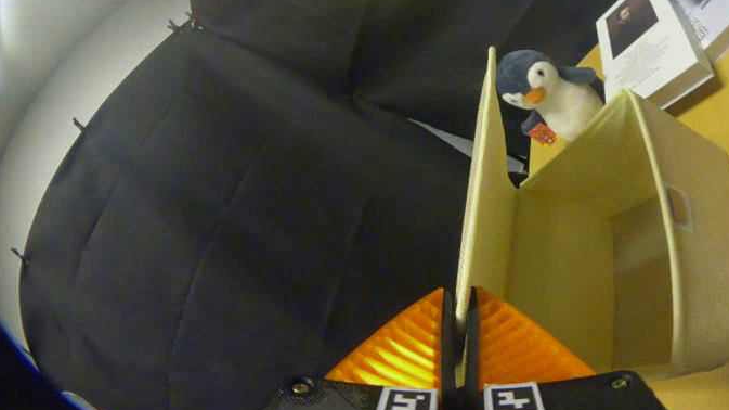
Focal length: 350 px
> Between the surface at column 443, row 118 and the surface at column 516, row 85, which is nearer the lens?
The surface at column 516, row 85
> the depth at the surface at column 576, row 183? No need to be exact.
Approximately 347 mm
> The surface at column 448, row 74 — depth? No need to be exact.
Approximately 920 mm
> Where along the depth axis is the surface at column 247, row 11, counting from the camera? No need to be exact.
Approximately 928 mm
> Guess how far the surface at column 530, row 222 is from the lens. No need to be exact.
Approximately 361 mm
> Please report the distance between the lens and the surface at column 608, row 48. No need to be exact.
Approximately 414 mm
